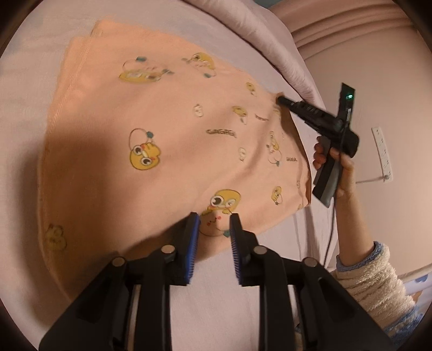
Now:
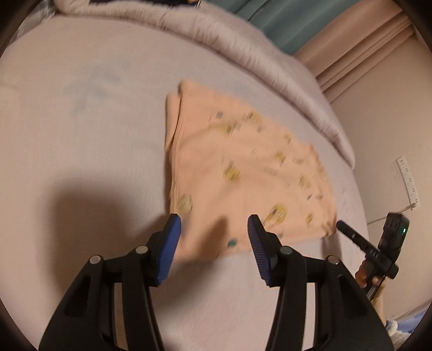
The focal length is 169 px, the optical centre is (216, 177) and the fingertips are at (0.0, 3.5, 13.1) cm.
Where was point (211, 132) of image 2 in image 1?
[122, 83]
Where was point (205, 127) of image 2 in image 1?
[113, 77]
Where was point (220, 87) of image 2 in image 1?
[159, 26]
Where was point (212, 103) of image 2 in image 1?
[136, 44]
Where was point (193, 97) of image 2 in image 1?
[106, 39]
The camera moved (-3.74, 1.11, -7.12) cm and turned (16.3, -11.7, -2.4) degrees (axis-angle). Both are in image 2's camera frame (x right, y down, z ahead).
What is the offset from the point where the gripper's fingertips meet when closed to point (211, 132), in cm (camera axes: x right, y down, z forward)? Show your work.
In image 1: (122, 83)
Lens distortion: too large to triangulate
Estimated depth ≈ 18.4 cm
Right of the camera ≈ -0.5 cm
Down from the camera ≈ -5.1 cm
From the fingertips = (right, down, depth) - fingertips = (-0.5, -5.1, 18.4) - (0.0, 3.5, 13.1) = (-0.5, -8.6, 5.3) cm
Would the fingertips close on that exact spot? no
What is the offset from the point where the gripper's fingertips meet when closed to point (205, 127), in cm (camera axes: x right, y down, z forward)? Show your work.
In image 1: (113, 77)
Lens distortion: too large to triangulate
Estimated depth ≈ 18.5 cm
Right of the camera ≈ -1.2 cm
Down from the camera ≈ -5.7 cm
From the fingertips = (right, down, depth) - fingertips = (-1.2, -5.7, 18.5) - (0.0, 3.5, 13.1) = (-1.2, -9.2, 5.4) cm
Would the fingertips close on that exact spot? no
